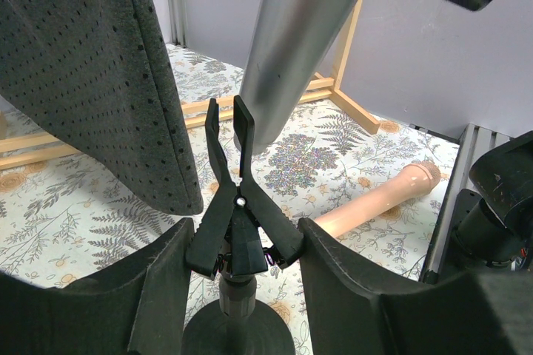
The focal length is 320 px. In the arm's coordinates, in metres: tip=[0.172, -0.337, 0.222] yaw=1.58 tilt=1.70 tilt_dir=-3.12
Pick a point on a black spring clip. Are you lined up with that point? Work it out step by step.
Black spring clip: pixel (232, 196)
Spot straight below the gripper: (248, 220)
Error right in the image ~ -0.007 m
Error up in the image ~ -0.001 m
Image right, in the arm's axes = (cos(yaw), sin(yaw)) = (cos(1.58), sin(1.58)) = (-0.009, 1.000)
Image up, in the arm's axes = (-sin(yaw), cos(yaw)) = (-1.000, -0.009)
Move = error right * image right + error up * image up = -0.007 * (-0.009, 1.000) + (-0.001) * (-1.000, -0.009) = (0.001, -0.007) m
Target = tip + move = (0.172, -0.337) + (0.001, -0.007) = (0.173, -0.344) m
Distance to move = sqrt(0.001**2 + (-0.007)**2) = 0.007 m
Lined up (within 0.02 m)? 0.007 < 0.02, so yes
